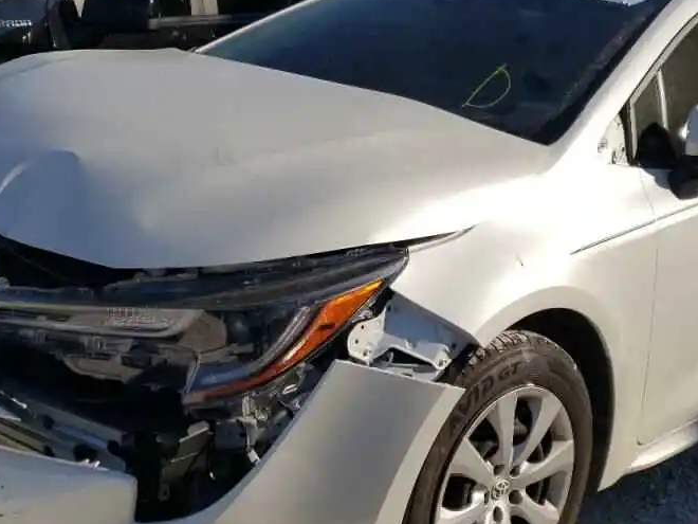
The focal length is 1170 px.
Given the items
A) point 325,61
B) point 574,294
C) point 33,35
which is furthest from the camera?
point 33,35

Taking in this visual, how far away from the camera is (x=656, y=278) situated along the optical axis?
3067mm

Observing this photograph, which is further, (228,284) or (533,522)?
(533,522)

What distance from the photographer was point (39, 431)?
226 centimetres

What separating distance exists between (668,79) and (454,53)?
62 cm

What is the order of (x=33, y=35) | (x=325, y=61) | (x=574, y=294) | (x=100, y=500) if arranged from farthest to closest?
(x=33, y=35)
(x=325, y=61)
(x=574, y=294)
(x=100, y=500)

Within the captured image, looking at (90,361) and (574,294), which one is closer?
(90,361)

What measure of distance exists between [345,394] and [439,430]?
26 cm

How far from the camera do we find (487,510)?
2686mm

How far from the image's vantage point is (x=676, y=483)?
3.83m

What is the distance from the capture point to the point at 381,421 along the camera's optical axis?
7.67 feet

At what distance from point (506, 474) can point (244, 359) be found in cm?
78

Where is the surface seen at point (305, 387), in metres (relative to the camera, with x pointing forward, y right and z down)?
(2.29, -0.09, 0.25)

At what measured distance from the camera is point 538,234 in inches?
107

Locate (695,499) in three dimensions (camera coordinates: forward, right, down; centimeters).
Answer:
(375, 112, 77)

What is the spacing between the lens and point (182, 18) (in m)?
5.56

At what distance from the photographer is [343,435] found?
2296 millimetres

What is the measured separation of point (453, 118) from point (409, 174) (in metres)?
0.47

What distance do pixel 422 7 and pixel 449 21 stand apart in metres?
0.18

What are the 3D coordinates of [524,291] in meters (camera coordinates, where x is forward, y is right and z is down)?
(2.60, 0.39, 0.07)

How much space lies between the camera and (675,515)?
3.62 m

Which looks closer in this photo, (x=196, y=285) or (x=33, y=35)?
(x=196, y=285)

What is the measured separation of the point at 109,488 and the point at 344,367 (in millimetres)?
497
